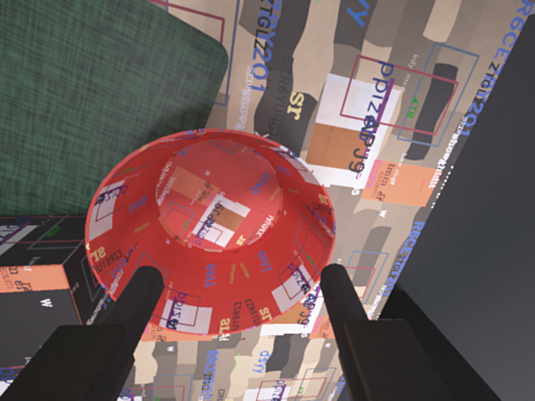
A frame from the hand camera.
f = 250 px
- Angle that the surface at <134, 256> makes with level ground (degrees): 76
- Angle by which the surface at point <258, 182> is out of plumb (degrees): 90
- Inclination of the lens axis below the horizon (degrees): 63
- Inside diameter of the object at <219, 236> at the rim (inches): 5.6
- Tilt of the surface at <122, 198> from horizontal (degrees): 76
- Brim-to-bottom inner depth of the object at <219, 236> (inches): 3.0
